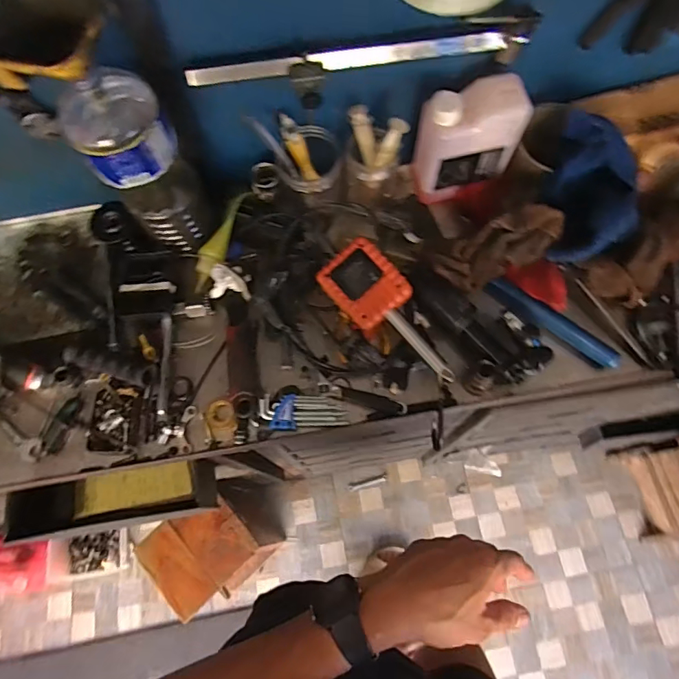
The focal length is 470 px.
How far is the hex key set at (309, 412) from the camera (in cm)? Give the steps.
Edge pixels: (258, 418), (346, 408)
Physical span ≈ 11.6 cm
Span in pixels = √((346 − 258)² + (418 − 408)²) = 89 px
Depth = focal length × physical span / span in pixels = 470 × 11.6 / 89 = 61.3 cm
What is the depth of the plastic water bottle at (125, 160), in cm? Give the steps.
Edge pixels: (68, 85), (203, 244)
Physical span ≈ 26.7 cm
Span in pixels = √((203 − 68)² + (244 − 85)²) = 209 px
Depth = focal length × physical span / span in pixels = 470 × 26.7 / 209 = 60.0 cm
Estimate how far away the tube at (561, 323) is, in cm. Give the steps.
Edge pixels: (491, 282), (618, 367)
Physical span ≈ 21.3 cm
Span in pixels = √((618 − 491)² + (367 − 282)²) = 153 px
Depth = focal length × physical span / span in pixels = 470 × 21.3 / 153 = 65.4 cm
